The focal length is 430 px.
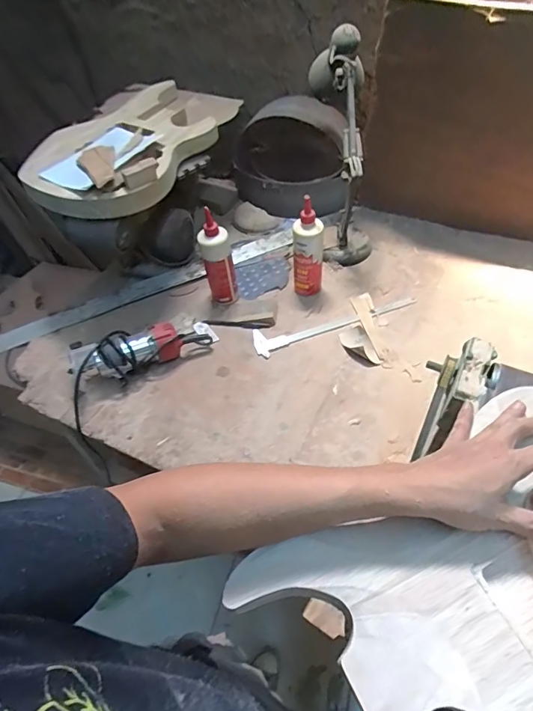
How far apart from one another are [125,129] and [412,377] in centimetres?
77.3

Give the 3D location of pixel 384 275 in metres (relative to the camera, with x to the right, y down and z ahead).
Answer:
(0.290, -0.196, 1.067)

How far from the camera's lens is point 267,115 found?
112.6 cm

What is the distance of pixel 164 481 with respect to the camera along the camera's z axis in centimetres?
36.3

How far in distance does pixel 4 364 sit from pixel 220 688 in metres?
1.228

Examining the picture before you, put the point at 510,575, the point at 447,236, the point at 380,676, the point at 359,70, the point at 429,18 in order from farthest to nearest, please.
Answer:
the point at 447,236
the point at 359,70
the point at 429,18
the point at 510,575
the point at 380,676

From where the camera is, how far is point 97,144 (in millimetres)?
868

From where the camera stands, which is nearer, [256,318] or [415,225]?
[256,318]

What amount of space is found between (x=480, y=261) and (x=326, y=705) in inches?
47.15

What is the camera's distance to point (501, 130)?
0.930 metres

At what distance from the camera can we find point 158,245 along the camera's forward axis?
105.3cm

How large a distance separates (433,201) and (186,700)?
3.764 feet

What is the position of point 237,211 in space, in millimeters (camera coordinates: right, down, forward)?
(-81, -407, 1228)

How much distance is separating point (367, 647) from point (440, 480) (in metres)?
0.149

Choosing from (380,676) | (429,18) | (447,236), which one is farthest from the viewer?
(447,236)

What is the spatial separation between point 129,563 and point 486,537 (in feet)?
1.021

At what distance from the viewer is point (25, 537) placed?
0.272 meters

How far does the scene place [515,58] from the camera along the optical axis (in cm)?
81.3

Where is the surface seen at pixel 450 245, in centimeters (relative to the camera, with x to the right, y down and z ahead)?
(46.9, -28.2, 110.9)

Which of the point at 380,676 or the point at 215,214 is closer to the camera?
the point at 380,676

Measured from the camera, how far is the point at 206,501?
35.6cm

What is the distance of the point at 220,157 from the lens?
51.75 inches

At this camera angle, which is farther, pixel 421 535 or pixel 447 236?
pixel 447 236
